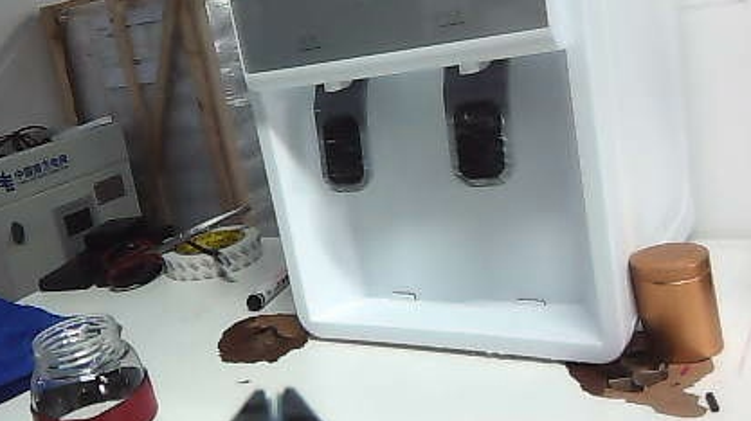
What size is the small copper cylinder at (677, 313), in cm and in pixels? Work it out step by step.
Physical span ≈ 7.7 cm
Endpoints: (666, 243), (686, 362)
Span in the image = sqrt((686 - 666)^2 + (362 - 243)^2) = 121 px
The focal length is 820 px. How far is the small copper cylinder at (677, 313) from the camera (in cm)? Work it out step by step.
Distance = focal length * physical span / span in the image = 820 * 7.7 / 121 = 52.2 cm
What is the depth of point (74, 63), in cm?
258.3
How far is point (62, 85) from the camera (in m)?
2.61
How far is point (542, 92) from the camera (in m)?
0.52
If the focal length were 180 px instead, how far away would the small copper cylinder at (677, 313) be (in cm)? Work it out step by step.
Distance = focal length * physical span / span in the image = 180 * 7.7 / 121 = 11.5 cm
